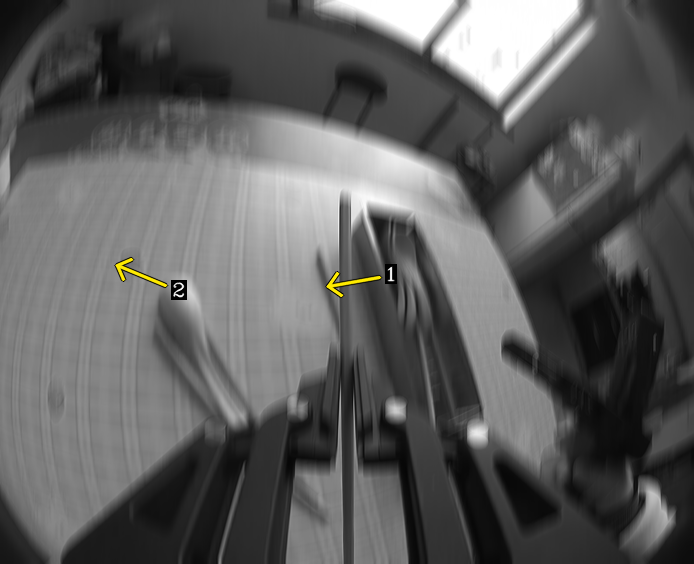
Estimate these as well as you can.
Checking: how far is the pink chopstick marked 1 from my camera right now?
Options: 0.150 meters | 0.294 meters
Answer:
0.294 meters
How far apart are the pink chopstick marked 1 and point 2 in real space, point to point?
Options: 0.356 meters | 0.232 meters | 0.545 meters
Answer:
0.232 meters
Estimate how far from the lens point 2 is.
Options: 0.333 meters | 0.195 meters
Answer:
0.195 meters
